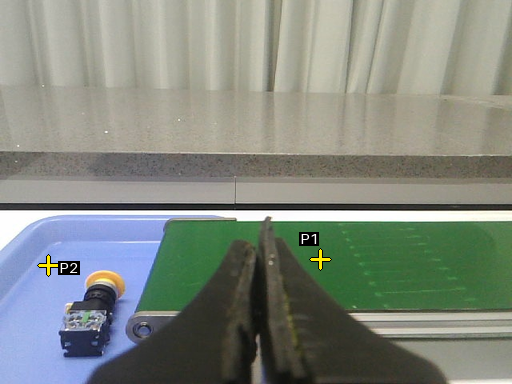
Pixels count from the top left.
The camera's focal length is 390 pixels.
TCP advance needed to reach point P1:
0.22 m
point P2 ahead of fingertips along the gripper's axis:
0.30 m
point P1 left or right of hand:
Right
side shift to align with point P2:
0.24 m left
